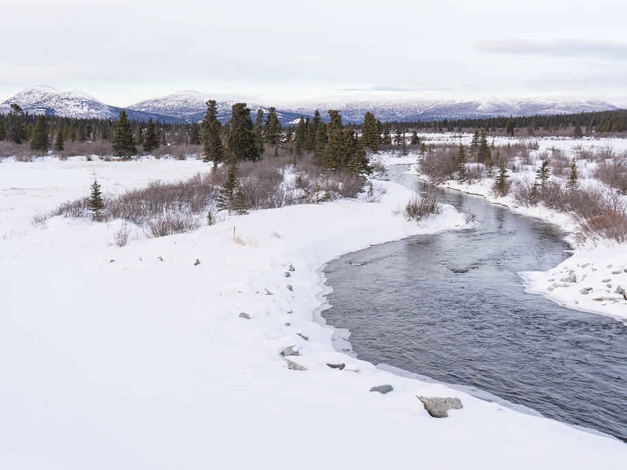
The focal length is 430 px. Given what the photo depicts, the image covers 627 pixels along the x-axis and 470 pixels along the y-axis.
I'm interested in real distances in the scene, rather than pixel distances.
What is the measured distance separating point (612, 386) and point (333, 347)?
18.7 feet

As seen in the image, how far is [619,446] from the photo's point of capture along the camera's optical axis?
18.3 ft

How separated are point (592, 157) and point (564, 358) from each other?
48.7 metres

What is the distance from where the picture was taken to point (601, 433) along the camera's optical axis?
677 cm

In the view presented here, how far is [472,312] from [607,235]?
9.81 metres

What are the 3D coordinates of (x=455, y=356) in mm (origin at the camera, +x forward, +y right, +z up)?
(9589, 3220, -2751)

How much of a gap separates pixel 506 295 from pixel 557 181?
2741 cm

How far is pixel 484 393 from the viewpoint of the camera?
8.02 m

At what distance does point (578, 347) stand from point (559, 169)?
3709cm

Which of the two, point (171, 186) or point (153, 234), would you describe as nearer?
point (153, 234)

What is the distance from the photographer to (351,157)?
126 feet

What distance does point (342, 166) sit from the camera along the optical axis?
37.9m

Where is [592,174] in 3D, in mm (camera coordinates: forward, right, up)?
(37840, 25060, 5444)

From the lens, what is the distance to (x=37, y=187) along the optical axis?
34.2 meters

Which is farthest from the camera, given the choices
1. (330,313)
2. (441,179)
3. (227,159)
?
(441,179)

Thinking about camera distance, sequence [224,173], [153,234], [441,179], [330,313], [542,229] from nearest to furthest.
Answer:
1. [330,313]
2. [153,234]
3. [542,229]
4. [224,173]
5. [441,179]

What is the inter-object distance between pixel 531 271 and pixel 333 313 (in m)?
8.73

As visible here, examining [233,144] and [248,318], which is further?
[233,144]

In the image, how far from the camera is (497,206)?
34.8 m

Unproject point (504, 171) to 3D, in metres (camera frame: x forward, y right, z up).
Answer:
(39.47, 17.85, 5.97)

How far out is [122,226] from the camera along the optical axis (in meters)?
20.7

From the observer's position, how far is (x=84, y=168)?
49.8 m

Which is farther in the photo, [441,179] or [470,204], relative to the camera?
[441,179]
